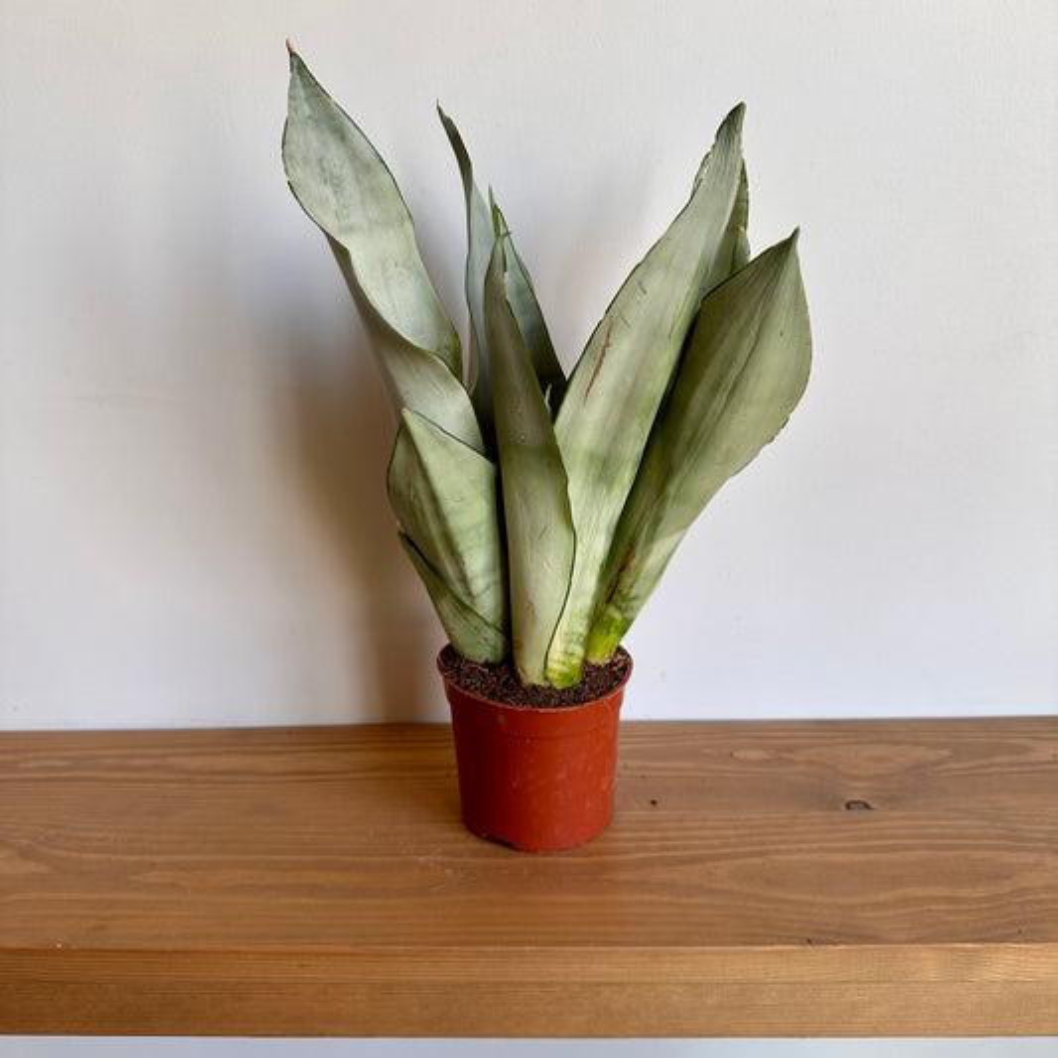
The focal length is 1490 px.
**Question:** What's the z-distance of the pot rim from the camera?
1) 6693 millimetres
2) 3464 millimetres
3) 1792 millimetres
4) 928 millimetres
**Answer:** 4

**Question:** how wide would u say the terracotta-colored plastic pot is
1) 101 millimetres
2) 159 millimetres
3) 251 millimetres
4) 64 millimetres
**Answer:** 1

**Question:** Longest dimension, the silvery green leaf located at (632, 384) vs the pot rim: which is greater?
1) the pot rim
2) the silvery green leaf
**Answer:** 2

